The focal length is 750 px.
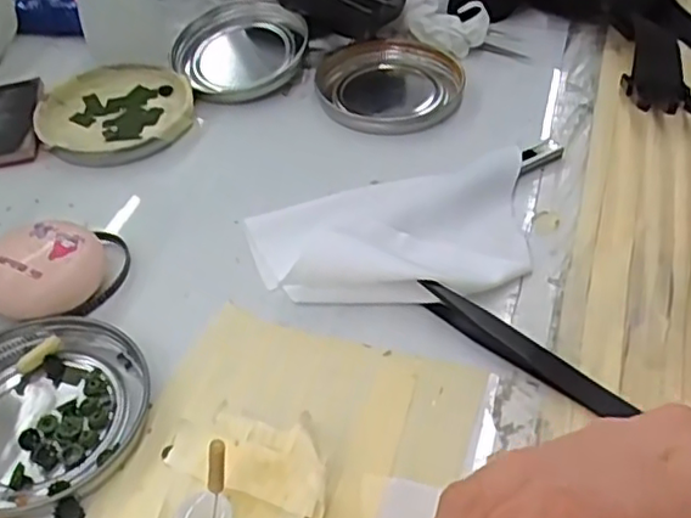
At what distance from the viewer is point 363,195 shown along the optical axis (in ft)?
1.110

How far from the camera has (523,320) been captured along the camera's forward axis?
0.290m

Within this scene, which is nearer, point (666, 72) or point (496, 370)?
point (496, 370)

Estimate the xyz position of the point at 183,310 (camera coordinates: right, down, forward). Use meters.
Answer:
(-0.066, 0.021, 0.305)

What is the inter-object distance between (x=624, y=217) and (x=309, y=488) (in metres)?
0.190

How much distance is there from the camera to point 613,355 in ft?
0.903

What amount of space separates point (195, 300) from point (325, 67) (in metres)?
0.177

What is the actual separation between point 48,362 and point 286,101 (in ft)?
0.641

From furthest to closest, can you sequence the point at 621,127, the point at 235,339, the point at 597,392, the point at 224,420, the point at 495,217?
the point at 621,127, the point at 495,217, the point at 235,339, the point at 597,392, the point at 224,420

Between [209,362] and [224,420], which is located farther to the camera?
[209,362]

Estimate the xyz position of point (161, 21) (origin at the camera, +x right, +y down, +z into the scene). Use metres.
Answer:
(-0.106, -0.136, 0.427)

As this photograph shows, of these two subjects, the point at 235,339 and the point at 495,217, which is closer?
the point at 235,339

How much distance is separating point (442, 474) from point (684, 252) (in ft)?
0.479

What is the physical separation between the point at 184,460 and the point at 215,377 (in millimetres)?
60

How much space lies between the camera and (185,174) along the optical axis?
0.373 metres

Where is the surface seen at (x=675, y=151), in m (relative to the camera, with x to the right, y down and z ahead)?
(0.156, -0.051, 0.353)

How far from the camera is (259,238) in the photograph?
32.2cm

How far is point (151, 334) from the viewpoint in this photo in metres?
0.294

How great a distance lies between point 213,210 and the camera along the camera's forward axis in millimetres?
349

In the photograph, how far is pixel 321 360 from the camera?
0.930 feet

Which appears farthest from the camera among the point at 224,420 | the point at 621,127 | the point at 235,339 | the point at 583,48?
the point at 583,48

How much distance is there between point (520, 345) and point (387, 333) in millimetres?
50

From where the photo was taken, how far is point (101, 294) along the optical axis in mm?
304
